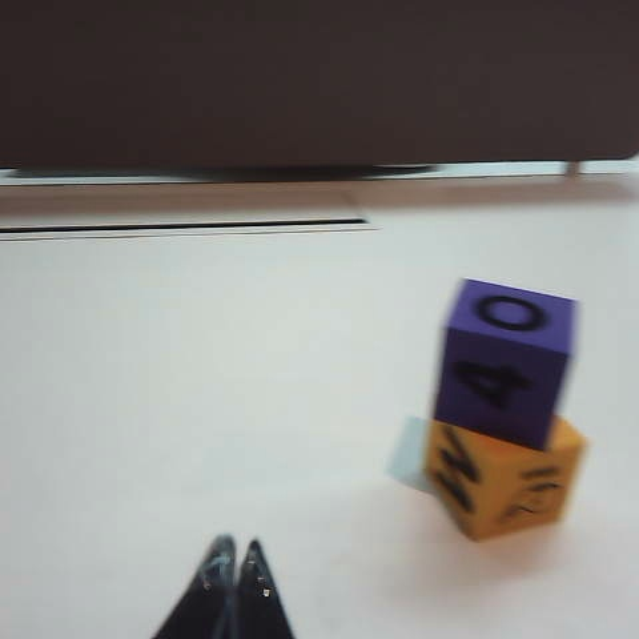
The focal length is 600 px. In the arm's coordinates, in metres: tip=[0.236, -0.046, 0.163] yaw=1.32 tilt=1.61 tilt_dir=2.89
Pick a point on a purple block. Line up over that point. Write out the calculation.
Purple block: at (507, 349)
Spot straight below the gripper: below the image
Gap right in the image ≈ 0.096 m
Gap up in the image ≈ 0.150 m
Image right, in the arm's axes = (cos(yaw), sin(yaw)) = (cos(1.32), sin(1.32)) = (0.248, 0.969)
Image up, in the arm's axes = (-sin(yaw), cos(yaw)) = (-0.969, 0.248)
Move = gap right * image right + gap up * image up = 0.096 * (0.248, 0.969) + 0.150 * (-0.969, 0.248) = (-0.122, 0.130) m
New position = tip + move = (0.236, -0.046) + (-0.122, 0.130) = (0.114, 0.084) m
Length of the move = sqrt((-0.122)^2 + 0.130^2) = 0.178 m
Lined up to begin with (within 0.02 m)? 0.178 >= 0.02, so no
